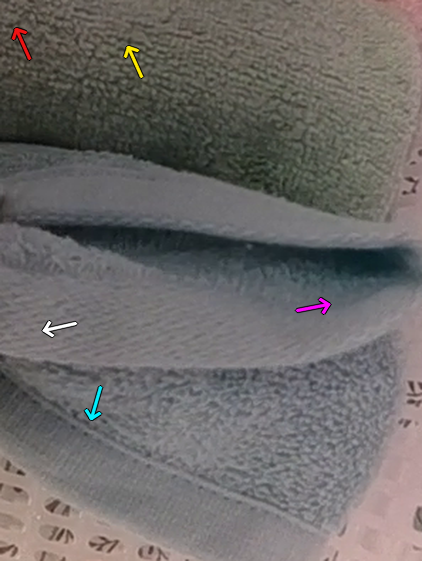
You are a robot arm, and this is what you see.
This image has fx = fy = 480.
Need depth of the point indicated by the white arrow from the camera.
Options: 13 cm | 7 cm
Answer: 7 cm
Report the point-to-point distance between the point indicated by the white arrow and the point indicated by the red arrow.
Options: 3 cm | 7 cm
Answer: 7 cm
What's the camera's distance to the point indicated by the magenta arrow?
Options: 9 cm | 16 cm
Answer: 9 cm
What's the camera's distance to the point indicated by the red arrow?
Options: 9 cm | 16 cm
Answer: 9 cm
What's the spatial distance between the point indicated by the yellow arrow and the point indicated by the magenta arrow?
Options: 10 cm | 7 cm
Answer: 7 cm
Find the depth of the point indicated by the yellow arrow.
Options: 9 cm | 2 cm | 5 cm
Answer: 9 cm
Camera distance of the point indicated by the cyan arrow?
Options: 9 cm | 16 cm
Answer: 9 cm
